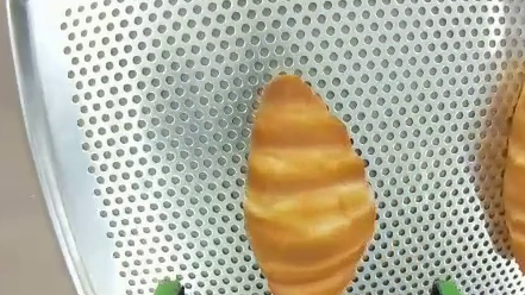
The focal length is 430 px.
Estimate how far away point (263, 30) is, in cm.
21.7
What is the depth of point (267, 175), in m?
0.203
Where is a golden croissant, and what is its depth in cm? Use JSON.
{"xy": [310, 201], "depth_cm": 20.1}
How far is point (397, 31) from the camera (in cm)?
22.5
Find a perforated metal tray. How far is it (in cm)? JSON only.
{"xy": [413, 18], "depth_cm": 22.4}
